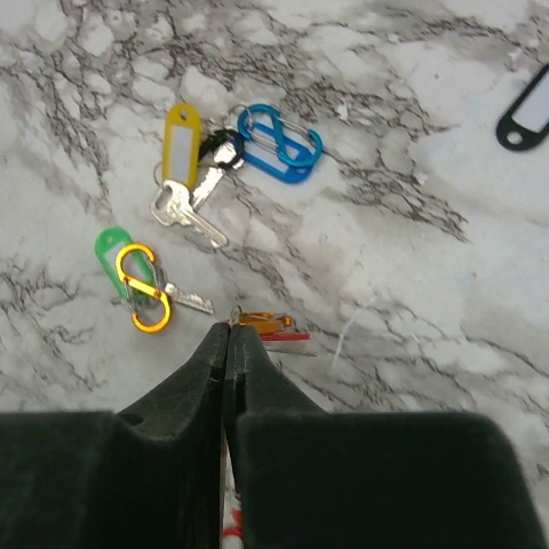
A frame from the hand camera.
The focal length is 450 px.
Prompt: In image coordinates where x increases rightward, what sign, negative or positive, does the horizontal displacement from the green tag @ (111, 240) to the blue clip @ (277, 145) have?
Response: positive

Prompt: Packing a shelf left to right in the order shown in the photo, does the green tag @ (111, 240) go in before or after the blue clip @ (277, 145)?
Response: before

Prompt: If the picture loses rows of pixels from its top, does the blue clip @ (277, 145) outlast the orange clip @ (125, 277)?
Response: no

Prompt: The yellow tag @ (183, 125) lands on which side, right or left, if the image is flipped side-to-side?
Response: right

